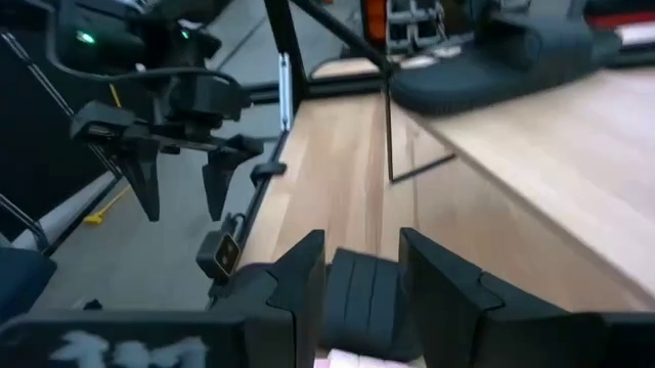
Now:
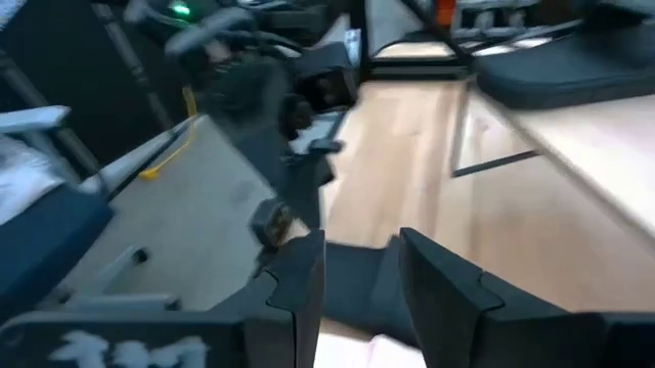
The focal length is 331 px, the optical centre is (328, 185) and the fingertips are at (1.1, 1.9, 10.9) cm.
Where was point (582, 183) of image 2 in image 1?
[491, 179]
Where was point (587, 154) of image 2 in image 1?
[497, 154]
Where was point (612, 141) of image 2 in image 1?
[512, 138]
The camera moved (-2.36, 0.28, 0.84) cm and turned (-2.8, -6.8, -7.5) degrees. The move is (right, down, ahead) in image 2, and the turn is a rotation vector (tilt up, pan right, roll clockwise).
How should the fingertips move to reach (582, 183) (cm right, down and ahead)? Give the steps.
In image 1: (491, 179)
Lens distortion: small, but there's too little parallax to triangulate reliably
Estimated depth ≈ 23.9 cm
Right of the camera ≈ 18.6 cm
Down from the camera ≈ -0.2 cm
Offset = (right, down, depth) − fingertips = (18.6, -0.2, 23.9) − (1.1, 1.9, 10.9) = (17.5, -2.1, 13.0) cm
Between the fingers? no
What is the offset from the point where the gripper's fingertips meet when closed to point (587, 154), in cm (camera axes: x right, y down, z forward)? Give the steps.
In image 1: (497, 154)
Lens distortion: small, but there's too little parallax to triangulate reliably
Estimated depth ≈ 24.7 cm
Right of the camera ≈ 19.6 cm
Down from the camera ≈ -2.3 cm
Offset = (right, down, depth) − fingertips = (19.6, -2.3, 24.7) − (1.1, 1.9, 10.9) = (18.5, -4.2, 13.8) cm
Between the fingers? no
